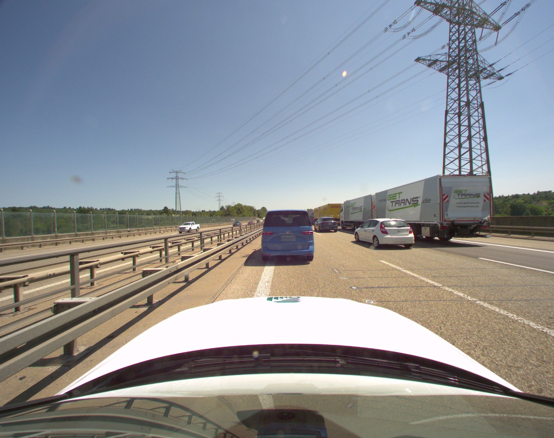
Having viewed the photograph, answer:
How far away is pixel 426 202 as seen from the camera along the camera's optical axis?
11642 millimetres

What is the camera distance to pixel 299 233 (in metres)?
6.99

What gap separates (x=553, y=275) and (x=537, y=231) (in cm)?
1199

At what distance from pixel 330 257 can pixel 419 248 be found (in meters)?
5.02

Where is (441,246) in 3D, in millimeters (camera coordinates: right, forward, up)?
(8099, 10477, -1435)

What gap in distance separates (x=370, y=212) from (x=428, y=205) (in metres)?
7.42

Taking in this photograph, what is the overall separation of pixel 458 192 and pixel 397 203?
159 inches

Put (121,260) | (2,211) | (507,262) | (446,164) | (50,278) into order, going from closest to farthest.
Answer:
(50,278) < (121,260) < (507,262) < (2,211) < (446,164)

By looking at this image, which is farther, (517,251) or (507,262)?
(517,251)

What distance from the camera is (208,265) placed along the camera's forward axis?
20.5ft

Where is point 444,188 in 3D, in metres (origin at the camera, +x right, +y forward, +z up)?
(8.18, 10.40, 1.44)

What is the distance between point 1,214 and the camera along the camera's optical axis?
17.7 meters

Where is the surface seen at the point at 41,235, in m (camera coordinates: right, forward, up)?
(-23.40, 20.28, -1.75)

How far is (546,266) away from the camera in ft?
20.0

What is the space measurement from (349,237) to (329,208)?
21.6 meters

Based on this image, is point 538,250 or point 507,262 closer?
point 507,262

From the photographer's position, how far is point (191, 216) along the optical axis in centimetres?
5384

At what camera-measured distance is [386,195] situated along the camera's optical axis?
16.2 m

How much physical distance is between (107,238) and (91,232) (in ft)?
7.71

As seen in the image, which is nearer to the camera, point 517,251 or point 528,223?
point 517,251

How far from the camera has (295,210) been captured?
23.2 feet

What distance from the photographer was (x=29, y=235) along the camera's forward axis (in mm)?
19428

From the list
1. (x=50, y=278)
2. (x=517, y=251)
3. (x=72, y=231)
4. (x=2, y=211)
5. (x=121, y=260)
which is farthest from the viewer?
(x=72, y=231)
